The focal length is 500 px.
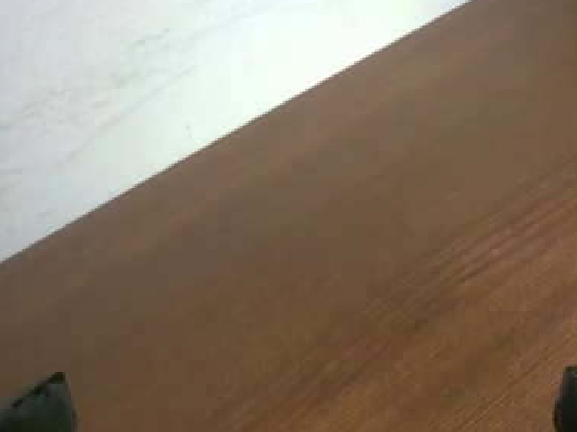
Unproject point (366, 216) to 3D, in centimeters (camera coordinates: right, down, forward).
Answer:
(6.5, 0.0, 40.9)

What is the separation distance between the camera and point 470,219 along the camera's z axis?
14.30 inches

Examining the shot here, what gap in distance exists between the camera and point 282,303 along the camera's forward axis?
0.365m

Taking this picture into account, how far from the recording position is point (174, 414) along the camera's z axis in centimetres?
32.2

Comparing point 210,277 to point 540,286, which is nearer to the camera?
point 540,286

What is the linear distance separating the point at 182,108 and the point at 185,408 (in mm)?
393

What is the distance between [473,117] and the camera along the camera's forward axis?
47.2cm

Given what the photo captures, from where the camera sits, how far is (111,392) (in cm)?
35.8

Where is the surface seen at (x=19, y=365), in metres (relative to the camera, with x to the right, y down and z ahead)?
(-0.222, 0.124, 0.423)

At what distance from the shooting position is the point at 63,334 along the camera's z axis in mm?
435

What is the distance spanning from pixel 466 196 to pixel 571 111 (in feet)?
0.447

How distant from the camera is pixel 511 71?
51.6 centimetres

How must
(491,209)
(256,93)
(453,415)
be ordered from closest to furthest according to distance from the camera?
(453,415)
(491,209)
(256,93)

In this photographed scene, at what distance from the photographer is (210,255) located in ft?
1.468

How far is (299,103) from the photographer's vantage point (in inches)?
25.38

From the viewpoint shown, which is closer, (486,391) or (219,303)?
(486,391)

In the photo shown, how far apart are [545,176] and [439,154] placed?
98 millimetres

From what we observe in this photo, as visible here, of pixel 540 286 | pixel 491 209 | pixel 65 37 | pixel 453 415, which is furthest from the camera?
pixel 65 37

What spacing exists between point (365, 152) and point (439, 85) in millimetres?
138

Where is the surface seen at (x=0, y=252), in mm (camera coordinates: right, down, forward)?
(-329, 42, 590)

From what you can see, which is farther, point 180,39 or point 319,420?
point 180,39

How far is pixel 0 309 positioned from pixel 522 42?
62.8 centimetres

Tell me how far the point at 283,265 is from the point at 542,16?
1.542 feet
